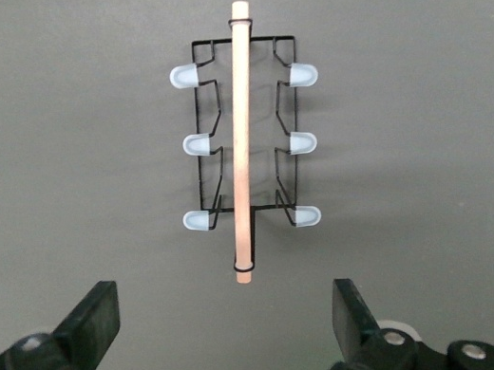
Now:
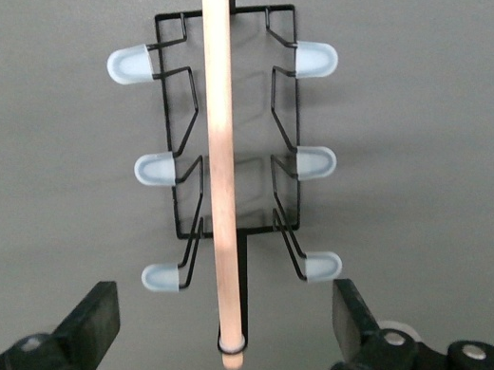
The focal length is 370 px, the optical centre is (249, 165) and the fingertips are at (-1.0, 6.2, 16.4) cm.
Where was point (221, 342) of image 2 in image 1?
[236, 264]
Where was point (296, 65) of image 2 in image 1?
[290, 78]
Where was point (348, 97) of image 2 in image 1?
[334, 105]
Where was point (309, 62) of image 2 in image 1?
[299, 76]
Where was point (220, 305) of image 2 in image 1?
[237, 237]
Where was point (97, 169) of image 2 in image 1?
[142, 155]
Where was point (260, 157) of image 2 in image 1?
[267, 149]
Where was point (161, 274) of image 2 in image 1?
[196, 218]
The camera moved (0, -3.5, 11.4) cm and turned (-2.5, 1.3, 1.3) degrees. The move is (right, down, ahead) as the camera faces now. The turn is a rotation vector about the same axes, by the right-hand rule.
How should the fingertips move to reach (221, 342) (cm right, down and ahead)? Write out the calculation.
In image 1: (236, 264)
Lens distortion: small
Without the rotation = (236, 264) rotated by (2.5, -1.3, -1.3) degrees = (230, 247)
Parallax in y = 247 - 342 = -95 px
Pixels from centre = 247 - 165 = 82 px
Depth = (focal length · move down - pixels from centre · move ahead) / parallax = (370 · (-3.5) - 82 · 11.4) / (-95) = (-1295 - 934.8) / (-95) = -2229.8 / (-95) = 23.5 cm
Right of the camera = (x - centre x) · depth / focal length = (221 - 249) · 23.5 / 370 = -1.8 cm
Down from the camera = (y - centre y) · depth / focal length = (342 - 165) · 23.5 / 370 = 11.2 cm
Offset = (right, down, depth) - fingertips = (-1.8, 11.2, 23.5) - (-1.0, 6.2, 16.4) = (-0.8, 5.0, 7.1) cm
Between the fingers? no
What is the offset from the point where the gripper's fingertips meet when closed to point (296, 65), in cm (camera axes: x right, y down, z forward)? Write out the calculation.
In image 1: (290, 78)
Lens distortion: small, but the parallax is too slight for a reliable depth
Depth by eye ≈ 21.5 cm
Right of the camera = (x - centre x) · depth / focal length = (296 - 249) · 21.5 / 370 = 2.7 cm
Down from the camera = (y - centre y) · depth / focal length = (65 - 165) · 21.5 / 370 = -5.8 cm
Offset = (right, down, depth) - fingertips = (2.7, -5.8, 21.5) - (-1.0, 6.2, 16.4) = (3.7, -12.0, 5.1) cm
Between the fingers? no
